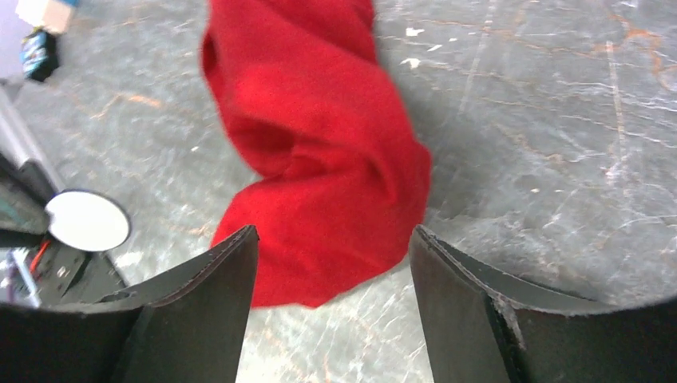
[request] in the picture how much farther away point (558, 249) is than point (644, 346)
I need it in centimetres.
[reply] 16.2
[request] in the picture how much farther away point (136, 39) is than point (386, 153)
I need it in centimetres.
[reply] 24.1
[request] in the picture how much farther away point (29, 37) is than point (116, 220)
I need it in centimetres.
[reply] 28.5
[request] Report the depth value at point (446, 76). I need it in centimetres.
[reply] 24.2
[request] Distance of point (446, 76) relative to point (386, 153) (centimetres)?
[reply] 11.4
